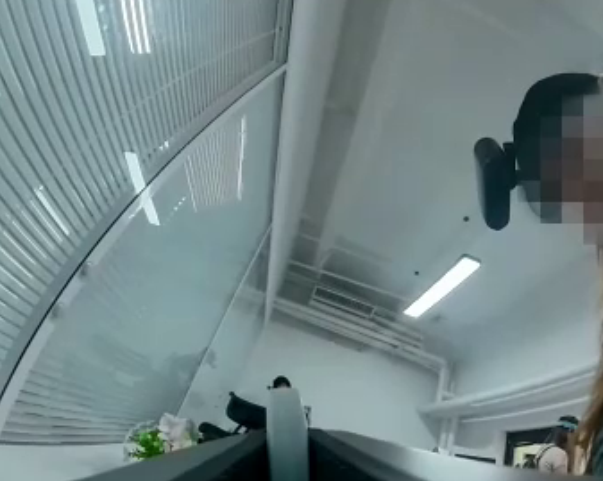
### distance camera the point at [59, 263]
[A] 1.8 m
[B] 0.8 m
[C] 0.4 m
[D] 3.9 m
[C]

### I'm wondering how far the point at [342, 363] is from the tape measure case near [287, 444].
[A] 3.8 m
[B] 2.4 m
[C] 1.5 m
[A]

### Camera-to-point at [390, 286] range?
[A] 0.7 m
[B] 3.5 m
[C] 1.6 m
[D] 0.3 m
[B]

### Estimate how far from the lens the point at [115, 154] is.
[A] 1.0 m
[B] 0.5 m
[B]

### distance from camera to the point at [475, 251]?
[A] 2.7 m
[B] 6.6 m
[C] 1.7 m
[D] 4.2 m
[A]

### Which is further into the scene, the point at [518, 281] or the tape measure case near [287, 444]?
[A] the point at [518, 281]
[B] the tape measure case near [287, 444]
[A]

### So how far away from us is the point at [342, 363] in this picture?
[A] 1.2 m
[B] 3.4 m
[C] 2.4 m
[D] 1.7 m
[B]

